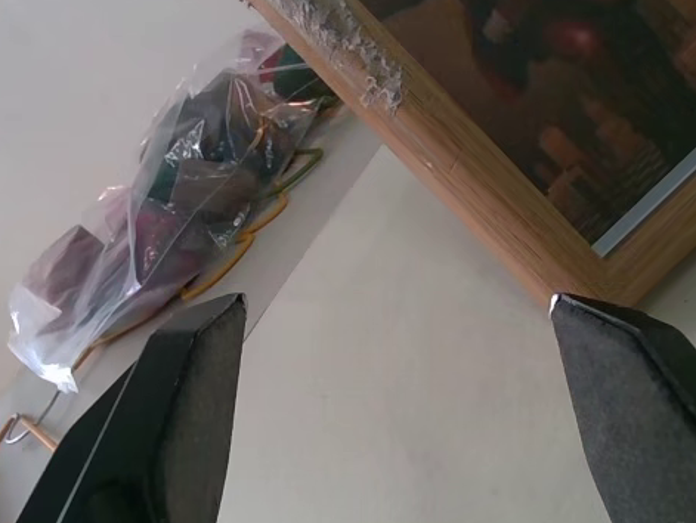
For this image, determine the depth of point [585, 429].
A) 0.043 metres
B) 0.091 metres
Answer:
B
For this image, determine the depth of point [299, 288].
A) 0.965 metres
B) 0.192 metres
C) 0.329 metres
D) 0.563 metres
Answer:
C
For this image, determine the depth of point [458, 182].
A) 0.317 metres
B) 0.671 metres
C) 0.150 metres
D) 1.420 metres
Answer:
C
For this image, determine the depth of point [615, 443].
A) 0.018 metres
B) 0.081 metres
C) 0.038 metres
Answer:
B
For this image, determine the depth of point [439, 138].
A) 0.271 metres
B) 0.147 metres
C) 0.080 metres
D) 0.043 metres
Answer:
B
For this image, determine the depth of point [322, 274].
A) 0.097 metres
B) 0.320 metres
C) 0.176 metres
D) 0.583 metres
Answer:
B
